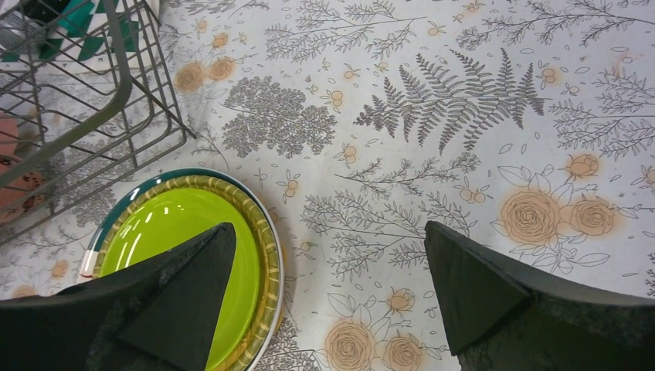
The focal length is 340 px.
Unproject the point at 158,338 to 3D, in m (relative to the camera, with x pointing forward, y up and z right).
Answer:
(0.085, -0.038, -0.044)

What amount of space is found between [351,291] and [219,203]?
12.9 cm

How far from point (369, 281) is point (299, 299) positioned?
6.1cm

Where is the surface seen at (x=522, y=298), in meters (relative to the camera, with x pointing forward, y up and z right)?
(0.073, -0.024, 0.042)

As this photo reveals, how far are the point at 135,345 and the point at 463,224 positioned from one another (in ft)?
0.785

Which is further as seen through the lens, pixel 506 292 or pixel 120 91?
pixel 120 91

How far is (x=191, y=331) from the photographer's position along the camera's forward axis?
0.342ft

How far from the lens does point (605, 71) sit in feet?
0.868

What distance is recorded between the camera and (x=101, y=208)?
0.360m

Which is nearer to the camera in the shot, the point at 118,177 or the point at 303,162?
the point at 303,162

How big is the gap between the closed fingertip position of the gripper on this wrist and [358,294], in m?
0.139

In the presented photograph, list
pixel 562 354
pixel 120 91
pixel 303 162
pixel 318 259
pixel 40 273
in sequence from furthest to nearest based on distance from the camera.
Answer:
pixel 40 273 → pixel 303 162 → pixel 318 259 → pixel 120 91 → pixel 562 354

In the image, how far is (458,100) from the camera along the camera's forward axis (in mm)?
290

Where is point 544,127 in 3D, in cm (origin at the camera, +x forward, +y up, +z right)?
(26.6, 5.0, 17.1)

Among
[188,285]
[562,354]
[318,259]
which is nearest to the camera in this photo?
[562,354]

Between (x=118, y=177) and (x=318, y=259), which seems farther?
(x=118, y=177)

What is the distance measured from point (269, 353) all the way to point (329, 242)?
0.341 feet

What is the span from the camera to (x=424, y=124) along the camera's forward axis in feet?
0.957

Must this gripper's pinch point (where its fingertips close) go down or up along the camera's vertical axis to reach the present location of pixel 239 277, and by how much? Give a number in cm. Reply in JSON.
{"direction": "down", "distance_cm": 4.9}

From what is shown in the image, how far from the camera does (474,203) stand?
0.264m

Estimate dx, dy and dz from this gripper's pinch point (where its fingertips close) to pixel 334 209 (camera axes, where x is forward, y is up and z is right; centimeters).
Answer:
(14.3, 0.1, 0.4)

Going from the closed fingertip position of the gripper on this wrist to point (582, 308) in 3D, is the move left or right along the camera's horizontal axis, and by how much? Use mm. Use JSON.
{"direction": "right", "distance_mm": 43}

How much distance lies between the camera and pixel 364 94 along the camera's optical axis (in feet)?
1.030

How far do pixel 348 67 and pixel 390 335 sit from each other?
9.56 inches

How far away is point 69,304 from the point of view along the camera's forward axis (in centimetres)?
5.9

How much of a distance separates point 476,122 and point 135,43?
13.74 inches

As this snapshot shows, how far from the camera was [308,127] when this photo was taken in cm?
32.0
